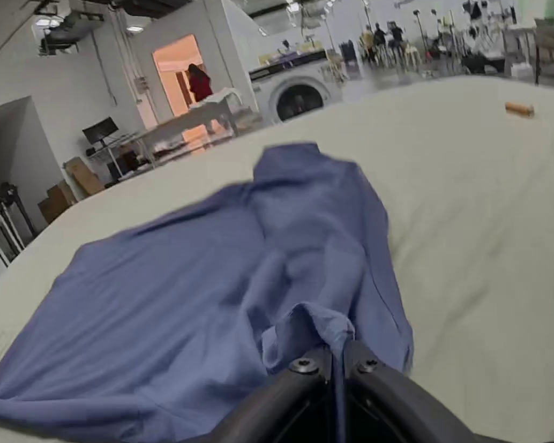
Which is closer: pixel (208, 34), pixel (450, 144)?
pixel (450, 144)

I'd like to know which is nearer the camera: pixel (99, 262) or pixel (419, 348).
pixel (419, 348)

Camera-to-pixel (326, 272) range?
26.0 cm

Pixel (226, 214) and pixel (112, 83): which of them is farther from the lens?
pixel (112, 83)

